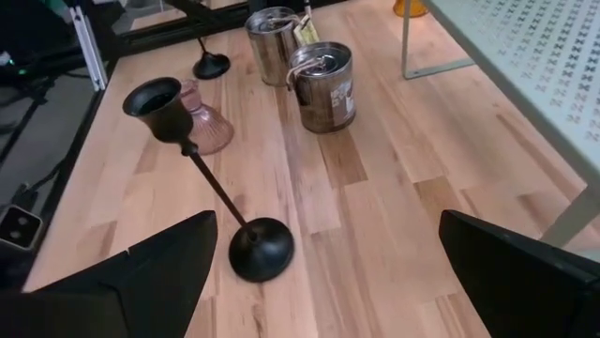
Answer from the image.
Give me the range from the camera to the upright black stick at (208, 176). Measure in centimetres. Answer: The depth is 21.8 centimetres.
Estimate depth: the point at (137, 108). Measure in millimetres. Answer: Roughly 164 millimetres.
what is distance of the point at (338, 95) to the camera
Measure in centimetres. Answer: Depth: 36.2 centimetres.
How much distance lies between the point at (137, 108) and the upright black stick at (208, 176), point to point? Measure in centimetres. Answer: They're about 7.0 centimetres apart.
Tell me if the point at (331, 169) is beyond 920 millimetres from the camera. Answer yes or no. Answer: No
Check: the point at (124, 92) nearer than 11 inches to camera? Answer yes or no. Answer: No
